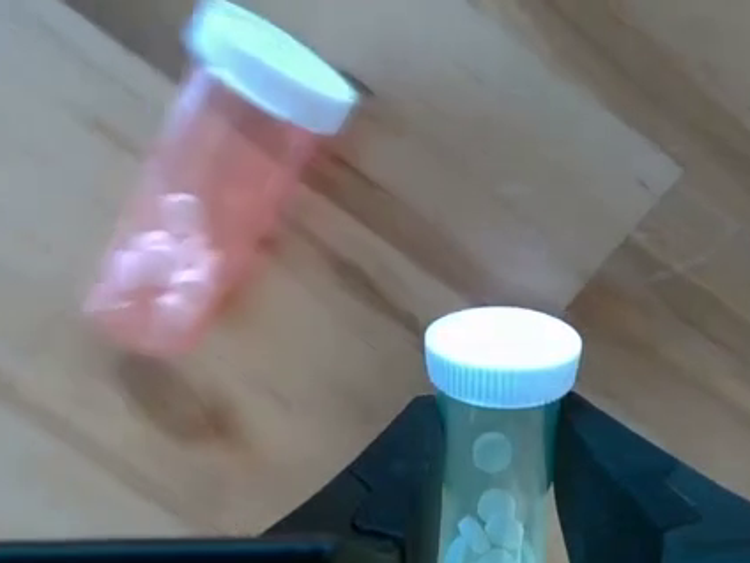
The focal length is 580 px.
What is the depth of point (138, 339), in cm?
12.0
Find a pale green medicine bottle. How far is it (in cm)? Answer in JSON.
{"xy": [490, 514], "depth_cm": 9.2}
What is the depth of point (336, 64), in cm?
10.6
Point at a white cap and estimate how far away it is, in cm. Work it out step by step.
Pixel: (499, 354)
Edges: (425, 357), (579, 357)
Size in pixels = 579 - 425 = 154 px
Physical size: about 2.4 cm
Distance = focal length * physical size / size in pixels = 580 * 2.4 / 154 = 9.0 cm
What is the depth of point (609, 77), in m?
0.099
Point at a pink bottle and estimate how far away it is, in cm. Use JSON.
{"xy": [204, 195], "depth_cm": 10.9}
